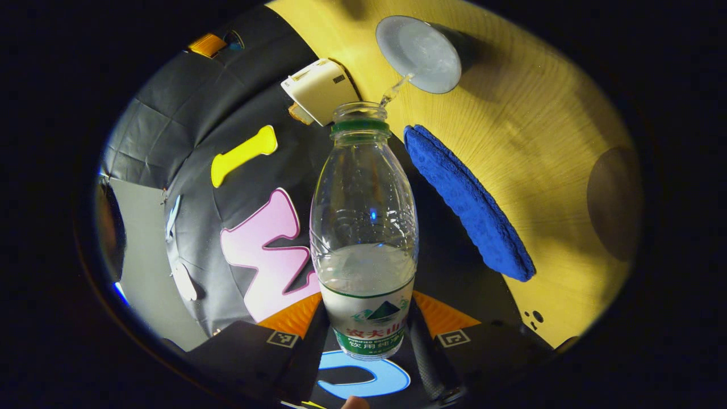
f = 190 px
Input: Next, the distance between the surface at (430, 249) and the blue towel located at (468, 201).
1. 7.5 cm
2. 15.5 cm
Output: 2
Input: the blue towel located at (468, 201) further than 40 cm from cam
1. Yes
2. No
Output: 2
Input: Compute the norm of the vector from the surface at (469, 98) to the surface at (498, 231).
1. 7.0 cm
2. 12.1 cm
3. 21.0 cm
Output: 3
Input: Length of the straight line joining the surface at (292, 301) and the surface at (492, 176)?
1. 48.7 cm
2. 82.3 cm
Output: 1
